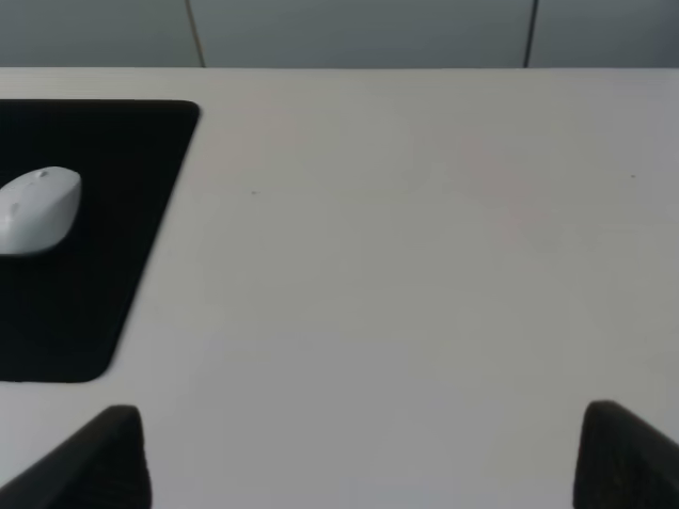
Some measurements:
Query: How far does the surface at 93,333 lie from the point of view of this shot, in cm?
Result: 45.2 centimetres
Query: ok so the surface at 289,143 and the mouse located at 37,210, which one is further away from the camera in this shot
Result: the surface at 289,143
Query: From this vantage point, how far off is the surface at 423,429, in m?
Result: 0.402 metres
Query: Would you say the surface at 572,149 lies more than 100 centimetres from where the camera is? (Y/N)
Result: N
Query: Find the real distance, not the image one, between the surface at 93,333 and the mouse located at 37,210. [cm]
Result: 11.6 centimetres
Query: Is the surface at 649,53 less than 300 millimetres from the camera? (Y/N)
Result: N
